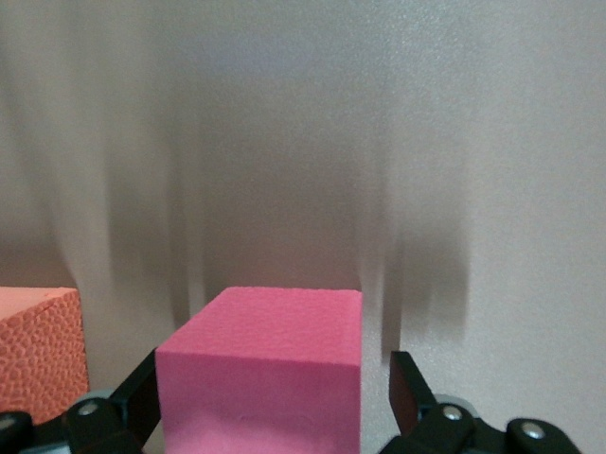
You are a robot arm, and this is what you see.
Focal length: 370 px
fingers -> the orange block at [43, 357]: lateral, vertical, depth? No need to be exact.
Left by 102 mm, up by 9 mm, back by 9 mm

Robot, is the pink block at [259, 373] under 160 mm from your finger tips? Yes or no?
Yes

